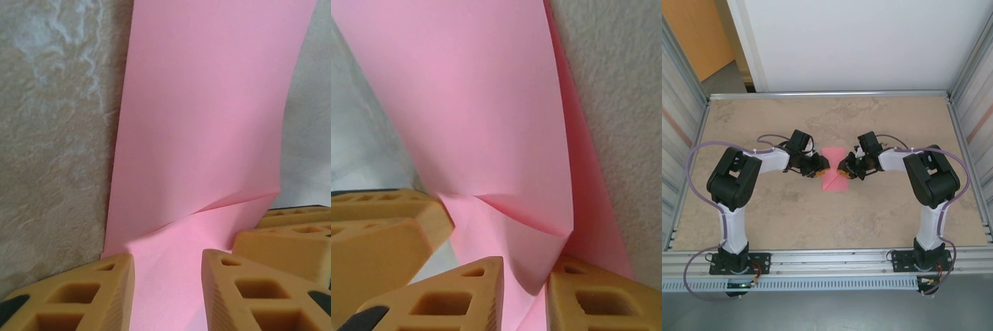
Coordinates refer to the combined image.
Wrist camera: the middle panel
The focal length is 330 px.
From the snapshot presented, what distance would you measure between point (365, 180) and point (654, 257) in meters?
0.221

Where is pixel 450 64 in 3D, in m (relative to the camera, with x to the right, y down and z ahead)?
(-0.012, -0.027, 0.087)

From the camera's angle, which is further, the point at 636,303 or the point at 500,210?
the point at 500,210

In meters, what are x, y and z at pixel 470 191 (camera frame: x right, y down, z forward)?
(-0.009, 0.009, 0.113)

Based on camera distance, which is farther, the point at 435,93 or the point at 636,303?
the point at 435,93

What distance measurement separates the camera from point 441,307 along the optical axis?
7.5 cm

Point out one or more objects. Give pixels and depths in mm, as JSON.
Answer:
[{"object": "paper", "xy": [476, 103], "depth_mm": 86}]

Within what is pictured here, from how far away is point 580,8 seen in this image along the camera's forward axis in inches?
2.00

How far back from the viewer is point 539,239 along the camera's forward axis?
88 mm

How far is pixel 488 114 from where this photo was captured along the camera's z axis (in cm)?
8.4

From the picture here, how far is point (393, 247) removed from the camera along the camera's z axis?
0.360 ft

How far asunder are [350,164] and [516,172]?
21.4 centimetres

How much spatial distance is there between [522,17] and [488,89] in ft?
0.071

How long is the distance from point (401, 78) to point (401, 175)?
68mm

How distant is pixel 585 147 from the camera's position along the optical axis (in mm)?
64

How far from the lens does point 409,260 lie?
0.368ft

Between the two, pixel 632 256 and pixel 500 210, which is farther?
pixel 500 210

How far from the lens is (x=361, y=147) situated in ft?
0.690
